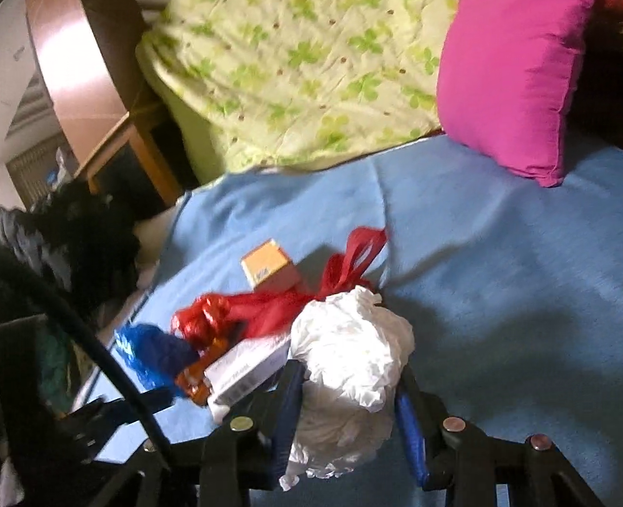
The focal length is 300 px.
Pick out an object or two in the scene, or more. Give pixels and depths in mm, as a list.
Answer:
- crumpled white tissue wad (353, 355): 102 mm

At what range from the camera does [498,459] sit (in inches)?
2.09

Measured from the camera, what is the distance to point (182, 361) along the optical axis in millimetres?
252

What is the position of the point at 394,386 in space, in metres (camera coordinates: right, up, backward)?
(0.029, -0.047, -0.095)

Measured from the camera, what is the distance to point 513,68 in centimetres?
26.1

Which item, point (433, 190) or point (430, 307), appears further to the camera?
point (433, 190)

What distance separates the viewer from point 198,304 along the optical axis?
315 mm

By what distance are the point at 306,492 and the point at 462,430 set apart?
0.133 meters

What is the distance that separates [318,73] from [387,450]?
0.944 m

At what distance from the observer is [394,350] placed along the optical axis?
9.8 centimetres

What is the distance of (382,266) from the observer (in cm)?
28.3

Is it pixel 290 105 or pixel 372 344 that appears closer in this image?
pixel 372 344

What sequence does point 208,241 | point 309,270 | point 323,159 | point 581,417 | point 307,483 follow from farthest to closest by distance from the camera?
1. point 323,159
2. point 208,241
3. point 309,270
4. point 307,483
5. point 581,417

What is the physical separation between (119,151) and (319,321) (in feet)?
3.664

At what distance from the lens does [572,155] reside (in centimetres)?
31.0

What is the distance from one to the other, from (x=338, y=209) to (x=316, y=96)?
1.848 feet

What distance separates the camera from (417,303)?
22.6 cm

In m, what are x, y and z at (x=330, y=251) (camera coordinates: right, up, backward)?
(0.023, 0.002, -0.357)
